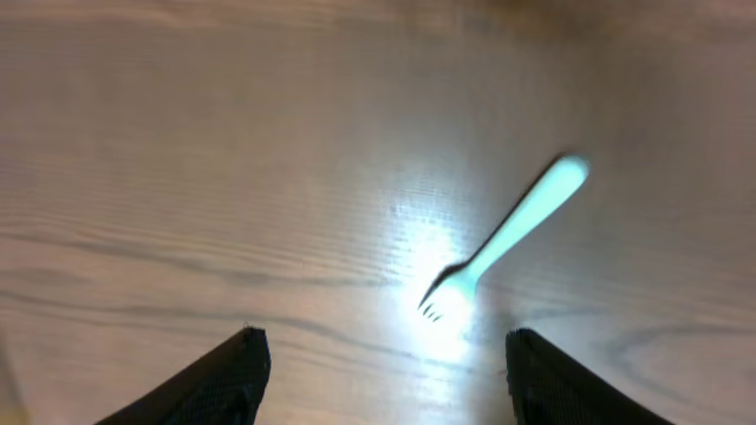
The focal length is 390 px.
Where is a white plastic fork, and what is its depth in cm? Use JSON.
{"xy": [450, 295], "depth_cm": 27.9}
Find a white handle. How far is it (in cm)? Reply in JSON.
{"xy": [565, 176], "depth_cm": 24.2}
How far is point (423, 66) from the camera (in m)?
0.24
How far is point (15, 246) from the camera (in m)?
0.36
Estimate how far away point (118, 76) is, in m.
0.28
